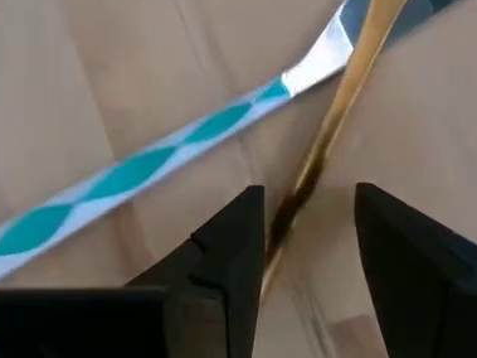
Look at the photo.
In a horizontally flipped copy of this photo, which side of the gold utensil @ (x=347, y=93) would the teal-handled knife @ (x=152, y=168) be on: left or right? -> Right.
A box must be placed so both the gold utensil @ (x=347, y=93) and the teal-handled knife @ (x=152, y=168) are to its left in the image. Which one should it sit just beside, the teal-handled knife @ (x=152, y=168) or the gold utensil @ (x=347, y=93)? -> The gold utensil.
